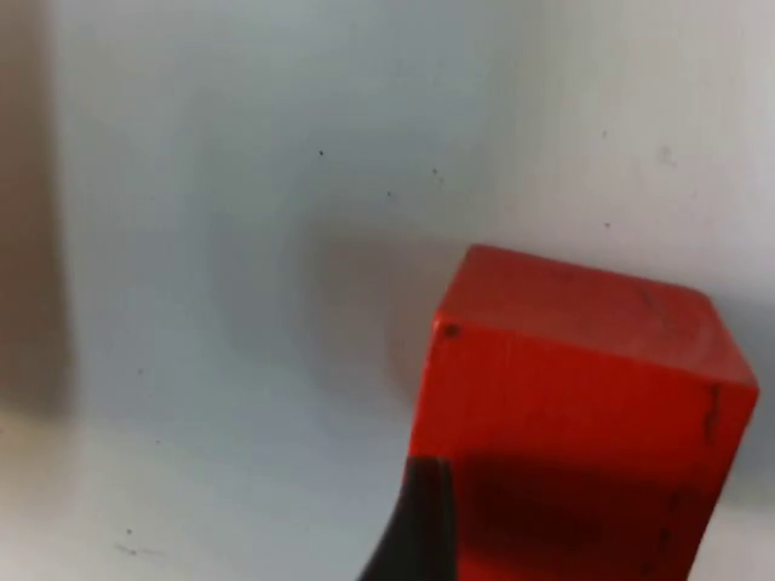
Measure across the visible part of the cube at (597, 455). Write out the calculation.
Physical span ≈ 4.7 cm
Opposite edges: (417, 404), (721, 491)
Apparent span = √((721 - 417)² + (491 - 404)²) = 316 px
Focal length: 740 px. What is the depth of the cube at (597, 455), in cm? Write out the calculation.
Depth = focal length · physical span / apparent span = 740 · 4.7 / 316 = 11.0 cm
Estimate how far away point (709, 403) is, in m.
0.109
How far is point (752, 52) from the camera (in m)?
0.133
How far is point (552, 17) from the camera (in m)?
0.140
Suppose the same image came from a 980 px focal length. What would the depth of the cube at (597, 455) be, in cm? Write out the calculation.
Depth = focal length · physical span / apparent span = 980 · 4.7 / 316 = 14.6 cm
